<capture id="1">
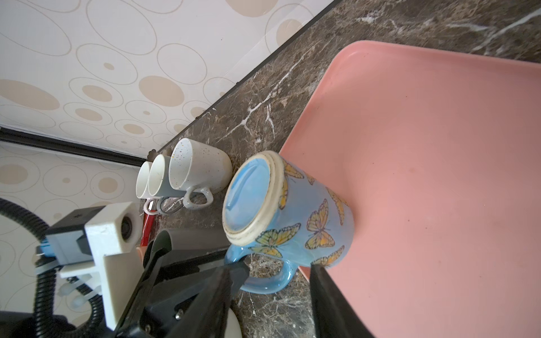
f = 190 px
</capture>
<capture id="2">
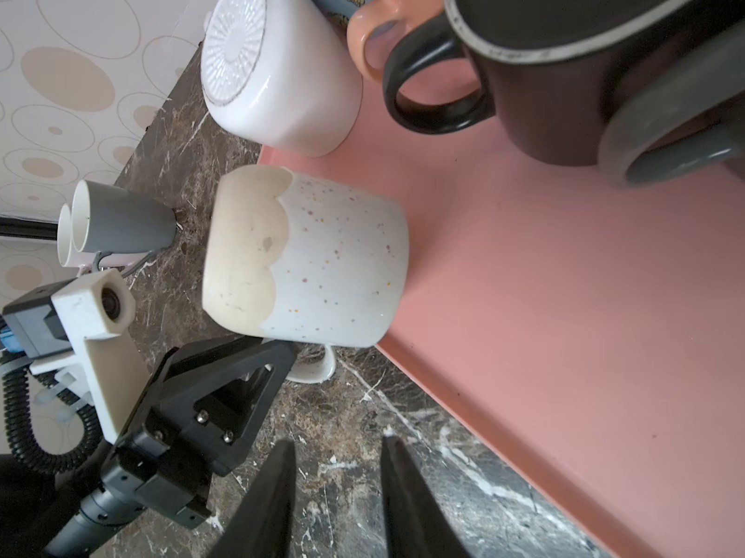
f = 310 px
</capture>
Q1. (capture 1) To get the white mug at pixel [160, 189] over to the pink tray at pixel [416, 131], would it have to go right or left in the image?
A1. Right.

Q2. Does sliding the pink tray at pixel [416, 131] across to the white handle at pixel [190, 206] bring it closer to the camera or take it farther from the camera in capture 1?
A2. Farther.

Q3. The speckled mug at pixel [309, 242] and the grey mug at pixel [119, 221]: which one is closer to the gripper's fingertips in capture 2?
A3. The speckled mug.

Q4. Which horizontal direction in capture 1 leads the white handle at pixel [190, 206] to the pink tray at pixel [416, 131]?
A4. Right.

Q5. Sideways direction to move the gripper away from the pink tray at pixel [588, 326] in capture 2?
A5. Left.

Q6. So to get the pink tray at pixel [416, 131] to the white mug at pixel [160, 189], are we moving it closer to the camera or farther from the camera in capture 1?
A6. Farther.

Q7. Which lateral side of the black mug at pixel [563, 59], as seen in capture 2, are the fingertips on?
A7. Left.

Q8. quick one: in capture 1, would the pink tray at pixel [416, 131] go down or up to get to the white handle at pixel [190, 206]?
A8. Down.

